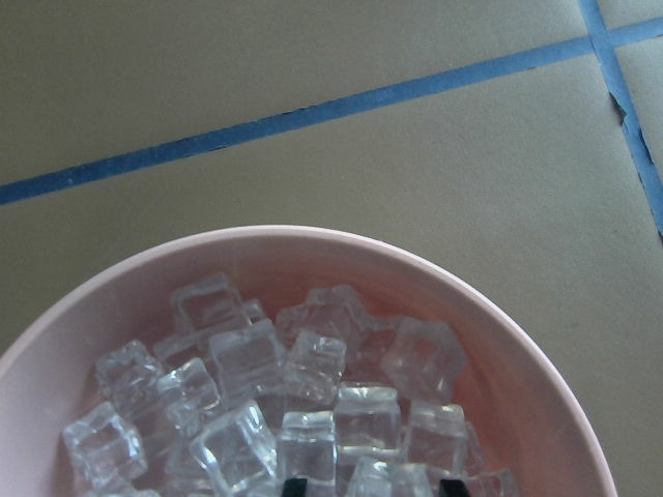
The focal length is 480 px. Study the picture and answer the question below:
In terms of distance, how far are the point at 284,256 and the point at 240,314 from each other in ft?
0.12

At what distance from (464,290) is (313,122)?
0.469ft

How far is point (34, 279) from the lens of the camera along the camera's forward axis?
0.787 feet

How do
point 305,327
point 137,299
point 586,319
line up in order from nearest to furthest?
point 137,299
point 305,327
point 586,319

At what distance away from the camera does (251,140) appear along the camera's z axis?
0.818ft

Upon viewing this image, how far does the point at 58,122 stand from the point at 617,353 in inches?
12.18

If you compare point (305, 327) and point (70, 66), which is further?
point (70, 66)

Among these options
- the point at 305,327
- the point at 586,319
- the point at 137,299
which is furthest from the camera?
the point at 586,319

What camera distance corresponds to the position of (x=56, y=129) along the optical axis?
9.78 inches

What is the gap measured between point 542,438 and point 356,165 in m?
0.15

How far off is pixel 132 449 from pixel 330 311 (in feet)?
0.29

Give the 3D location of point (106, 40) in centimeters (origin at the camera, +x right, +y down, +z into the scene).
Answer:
(-12.1, -11.0, 25.4)

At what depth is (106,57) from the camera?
25.3 cm

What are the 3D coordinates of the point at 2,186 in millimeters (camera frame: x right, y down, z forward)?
(-169, -31, 245)

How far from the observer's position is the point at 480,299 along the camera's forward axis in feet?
0.47

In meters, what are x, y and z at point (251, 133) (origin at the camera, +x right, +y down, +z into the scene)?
(-0.043, -0.059, 0.250)

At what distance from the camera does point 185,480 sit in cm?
17.3

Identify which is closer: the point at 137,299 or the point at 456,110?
the point at 137,299

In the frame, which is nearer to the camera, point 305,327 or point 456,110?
point 305,327

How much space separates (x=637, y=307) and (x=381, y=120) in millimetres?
161

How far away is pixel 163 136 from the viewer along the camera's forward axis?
0.25 metres

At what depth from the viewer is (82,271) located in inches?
9.48

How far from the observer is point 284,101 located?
0.25 meters
